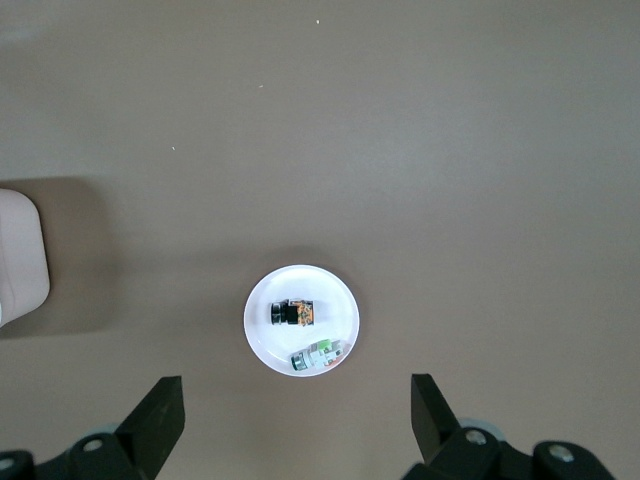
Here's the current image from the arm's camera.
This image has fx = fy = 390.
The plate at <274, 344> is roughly 18.3 centimetres across.
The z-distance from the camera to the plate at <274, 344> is 63.6 centimetres.
